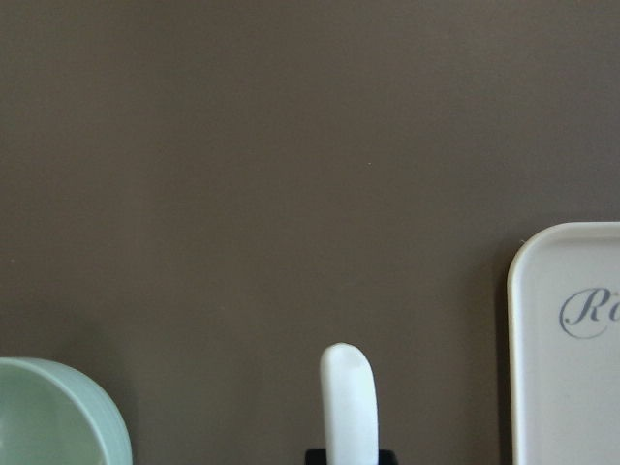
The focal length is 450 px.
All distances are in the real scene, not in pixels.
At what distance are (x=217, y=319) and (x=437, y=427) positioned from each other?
0.144 metres

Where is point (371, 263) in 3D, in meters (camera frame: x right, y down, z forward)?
(0.036, 0.019, 0.265)

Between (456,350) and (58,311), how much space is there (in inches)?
10.01

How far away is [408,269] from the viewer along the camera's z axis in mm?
261

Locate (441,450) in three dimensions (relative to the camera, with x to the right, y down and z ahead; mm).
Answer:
(74, 125, 254)

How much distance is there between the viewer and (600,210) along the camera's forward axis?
0.246 metres

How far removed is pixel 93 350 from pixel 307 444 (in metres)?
0.150

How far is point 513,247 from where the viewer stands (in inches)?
9.94

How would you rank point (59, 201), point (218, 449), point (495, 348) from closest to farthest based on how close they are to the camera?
point (495, 348) < point (218, 449) < point (59, 201)

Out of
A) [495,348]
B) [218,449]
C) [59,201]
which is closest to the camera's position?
[495,348]

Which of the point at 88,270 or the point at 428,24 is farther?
the point at 88,270

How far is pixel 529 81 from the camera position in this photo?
25.5 cm

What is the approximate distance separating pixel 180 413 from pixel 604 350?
0.813 ft

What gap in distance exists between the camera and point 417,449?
25.6cm

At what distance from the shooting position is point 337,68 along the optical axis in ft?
0.896

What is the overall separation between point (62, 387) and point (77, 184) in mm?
133

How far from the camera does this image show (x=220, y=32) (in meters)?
0.286

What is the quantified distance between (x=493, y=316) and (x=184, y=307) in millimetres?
185

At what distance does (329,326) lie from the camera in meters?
0.267

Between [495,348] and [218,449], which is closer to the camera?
[495,348]

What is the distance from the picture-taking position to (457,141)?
10.23 inches

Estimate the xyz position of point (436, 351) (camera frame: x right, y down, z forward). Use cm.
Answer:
(7.2, 6.9, 25.7)

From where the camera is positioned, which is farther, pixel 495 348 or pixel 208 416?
pixel 208 416
